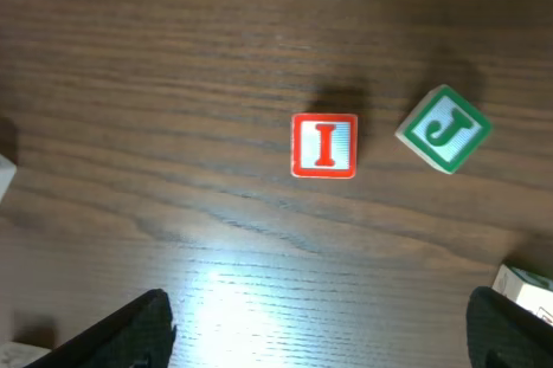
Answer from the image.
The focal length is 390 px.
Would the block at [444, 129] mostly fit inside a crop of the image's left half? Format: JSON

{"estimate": "no"}

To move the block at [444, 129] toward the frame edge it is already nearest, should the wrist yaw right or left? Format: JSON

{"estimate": "left"}

